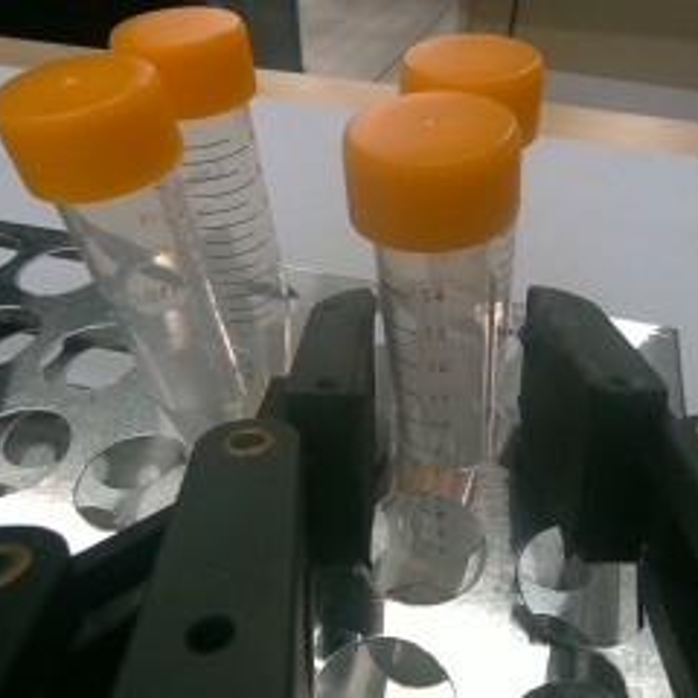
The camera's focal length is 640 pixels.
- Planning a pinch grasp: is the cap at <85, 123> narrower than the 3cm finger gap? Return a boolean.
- True
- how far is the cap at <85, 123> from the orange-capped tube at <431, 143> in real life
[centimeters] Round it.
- 4cm
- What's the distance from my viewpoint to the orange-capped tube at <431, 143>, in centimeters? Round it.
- 7cm
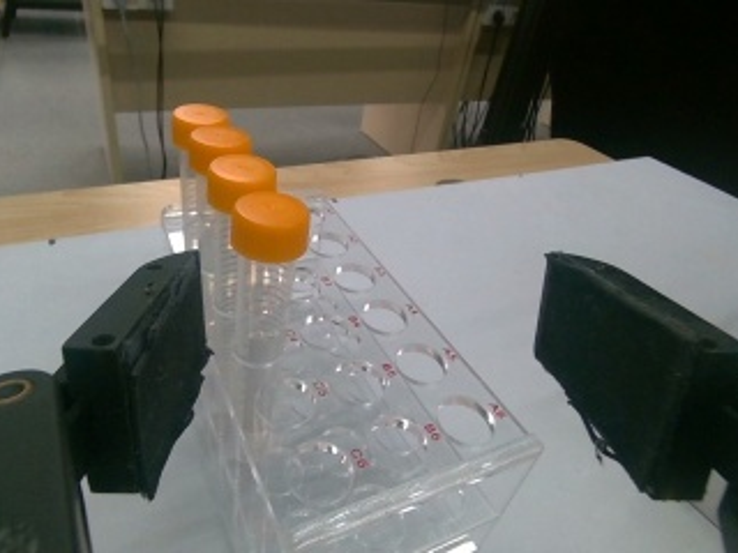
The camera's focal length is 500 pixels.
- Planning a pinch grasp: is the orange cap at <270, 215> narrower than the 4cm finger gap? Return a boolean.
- True
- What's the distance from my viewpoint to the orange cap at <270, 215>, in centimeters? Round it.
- 13cm
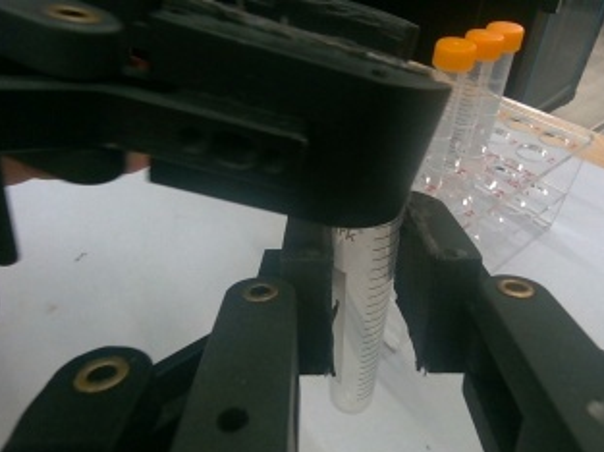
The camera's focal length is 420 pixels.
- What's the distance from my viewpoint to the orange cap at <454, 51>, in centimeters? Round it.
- 21cm
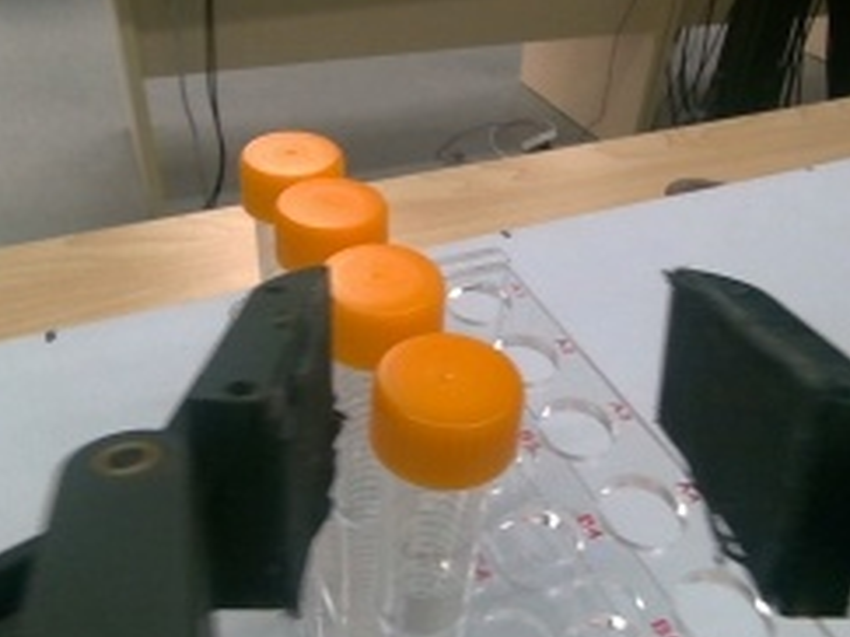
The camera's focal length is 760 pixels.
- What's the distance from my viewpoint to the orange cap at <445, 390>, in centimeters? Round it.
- 10cm
